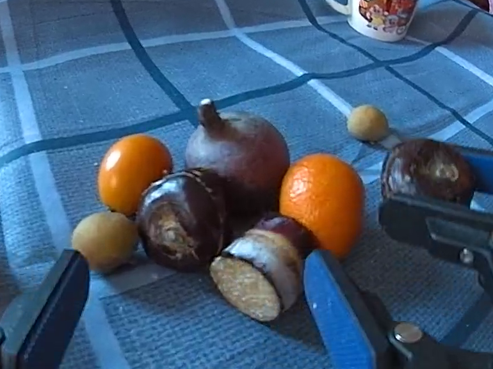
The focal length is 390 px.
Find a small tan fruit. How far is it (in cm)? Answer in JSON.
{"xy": [105, 242], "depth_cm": 15.4}
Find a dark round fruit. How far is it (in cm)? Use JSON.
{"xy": [182, 220], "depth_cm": 15.3}
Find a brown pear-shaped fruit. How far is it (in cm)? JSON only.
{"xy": [238, 153], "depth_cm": 17.0}
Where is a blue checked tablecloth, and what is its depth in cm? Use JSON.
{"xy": [80, 50], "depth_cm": 30.6}
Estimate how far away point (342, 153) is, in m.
0.233
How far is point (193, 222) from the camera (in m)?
0.151
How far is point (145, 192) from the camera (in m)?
0.168
